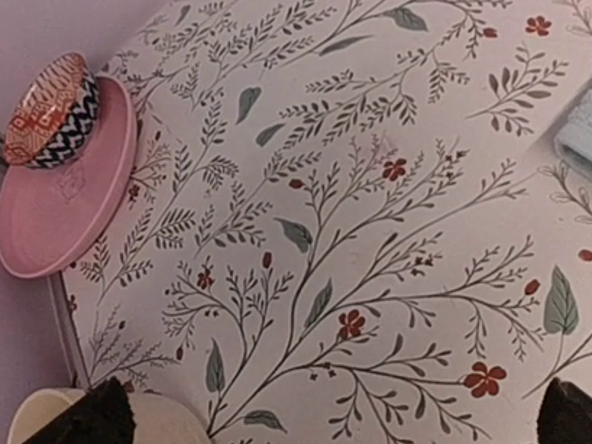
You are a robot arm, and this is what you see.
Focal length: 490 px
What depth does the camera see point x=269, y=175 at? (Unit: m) about 0.318 m
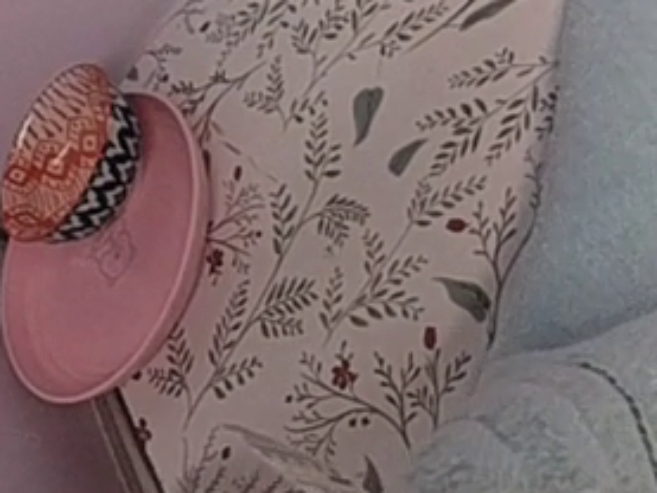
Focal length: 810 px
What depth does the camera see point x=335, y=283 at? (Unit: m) about 0.384 m
